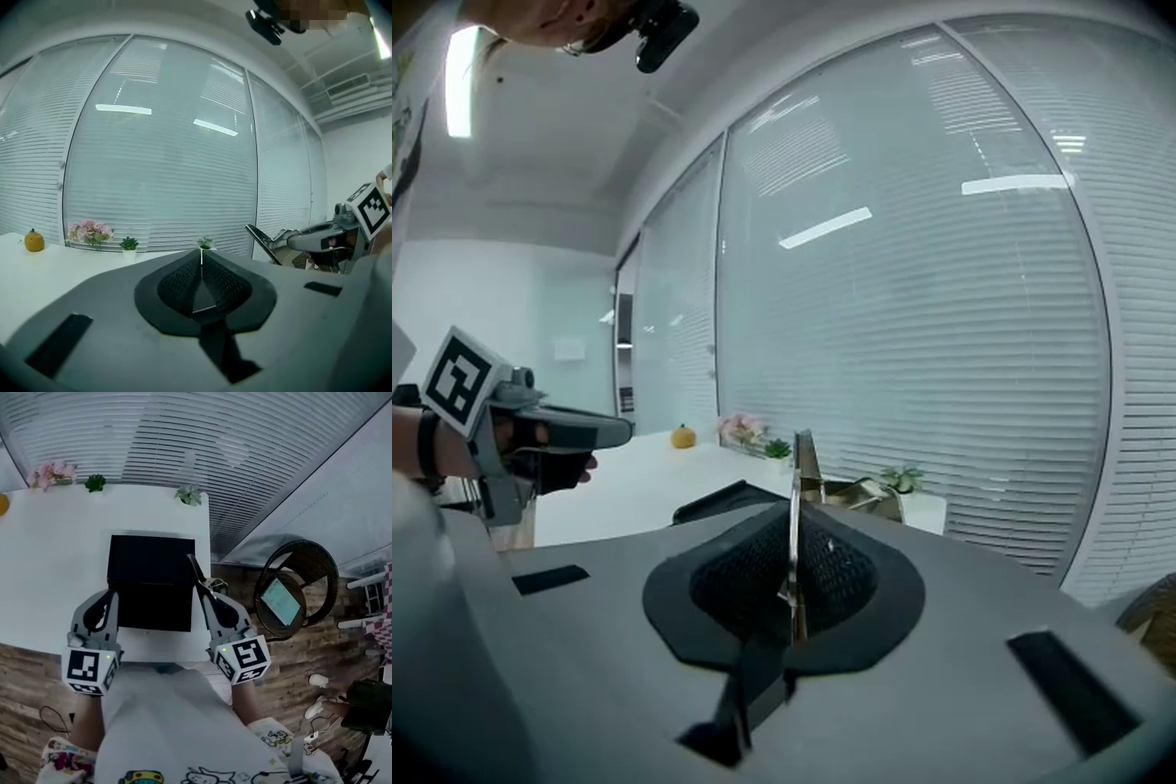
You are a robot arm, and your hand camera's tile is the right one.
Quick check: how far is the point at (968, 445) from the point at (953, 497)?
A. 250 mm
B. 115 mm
B. 115 mm
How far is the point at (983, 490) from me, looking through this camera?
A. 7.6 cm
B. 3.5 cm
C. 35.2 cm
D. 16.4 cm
C. 35.2 cm
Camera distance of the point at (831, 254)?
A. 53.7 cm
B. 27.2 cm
A. 53.7 cm
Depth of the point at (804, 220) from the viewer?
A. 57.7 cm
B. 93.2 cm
A. 57.7 cm
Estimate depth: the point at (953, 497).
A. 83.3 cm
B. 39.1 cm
B. 39.1 cm
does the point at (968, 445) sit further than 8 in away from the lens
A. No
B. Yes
B. Yes
